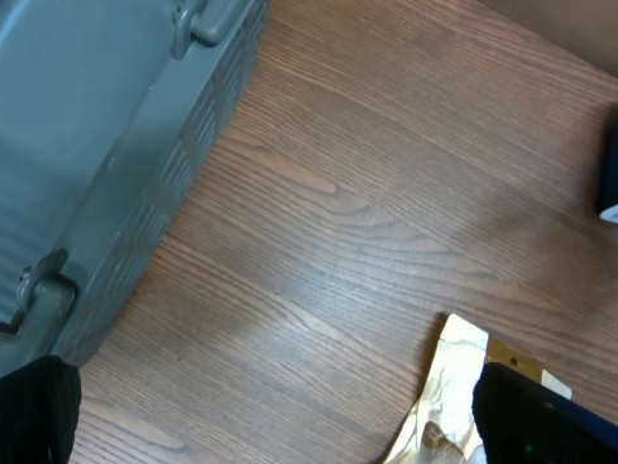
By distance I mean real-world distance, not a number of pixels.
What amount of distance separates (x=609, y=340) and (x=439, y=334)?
0.590 feet

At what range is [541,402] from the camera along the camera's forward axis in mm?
78

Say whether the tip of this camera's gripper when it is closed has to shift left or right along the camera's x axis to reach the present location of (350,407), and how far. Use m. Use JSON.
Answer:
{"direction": "right", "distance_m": 0.048}

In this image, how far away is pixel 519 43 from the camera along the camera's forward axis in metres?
0.47

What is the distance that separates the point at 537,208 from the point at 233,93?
33.0cm

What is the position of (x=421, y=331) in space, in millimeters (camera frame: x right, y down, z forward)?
(110, 98, 422)

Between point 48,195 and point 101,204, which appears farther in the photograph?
point 48,195

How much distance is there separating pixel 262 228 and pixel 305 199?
2.07 inches

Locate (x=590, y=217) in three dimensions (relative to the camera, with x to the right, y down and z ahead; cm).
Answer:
(29.2, -1.6, 46.0)

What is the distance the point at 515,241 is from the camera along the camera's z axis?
17.53 inches

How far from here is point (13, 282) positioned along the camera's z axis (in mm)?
358

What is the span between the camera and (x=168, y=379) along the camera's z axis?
0.38 m

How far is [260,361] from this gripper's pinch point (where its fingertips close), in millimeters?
317

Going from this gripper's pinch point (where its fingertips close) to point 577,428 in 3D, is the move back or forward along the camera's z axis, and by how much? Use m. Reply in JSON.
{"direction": "back", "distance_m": 0.025}

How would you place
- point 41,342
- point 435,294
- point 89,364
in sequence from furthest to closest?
point 435,294
point 89,364
point 41,342

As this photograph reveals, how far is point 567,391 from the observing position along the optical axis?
1.431 feet

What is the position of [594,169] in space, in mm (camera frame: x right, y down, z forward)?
(300, -66, 466)

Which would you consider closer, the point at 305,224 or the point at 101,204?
the point at 101,204

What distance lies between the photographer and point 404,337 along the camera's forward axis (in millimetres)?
419

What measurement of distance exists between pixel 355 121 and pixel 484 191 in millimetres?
151

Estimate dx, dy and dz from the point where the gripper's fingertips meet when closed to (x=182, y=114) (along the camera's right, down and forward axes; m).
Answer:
(-0.061, -0.099, 0.129)

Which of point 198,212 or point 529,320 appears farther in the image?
point 529,320

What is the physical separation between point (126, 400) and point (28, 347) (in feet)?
0.71

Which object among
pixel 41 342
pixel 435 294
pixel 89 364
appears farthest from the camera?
pixel 435 294

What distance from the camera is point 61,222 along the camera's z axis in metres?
0.37

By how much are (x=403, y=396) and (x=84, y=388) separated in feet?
1.00

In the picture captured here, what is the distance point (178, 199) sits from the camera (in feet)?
1.17
